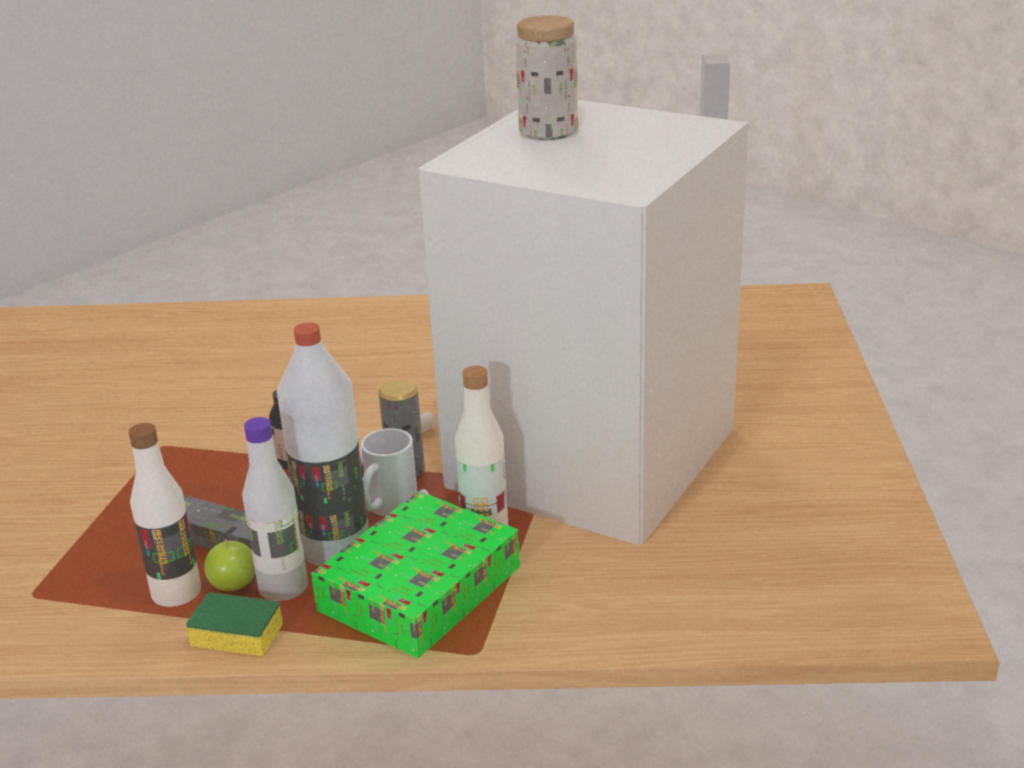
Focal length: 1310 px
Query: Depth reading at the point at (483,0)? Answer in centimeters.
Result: 522
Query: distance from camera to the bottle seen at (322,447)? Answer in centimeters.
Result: 154
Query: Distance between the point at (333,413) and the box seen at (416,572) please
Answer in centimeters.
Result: 21
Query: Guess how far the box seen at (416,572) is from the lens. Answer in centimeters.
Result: 151
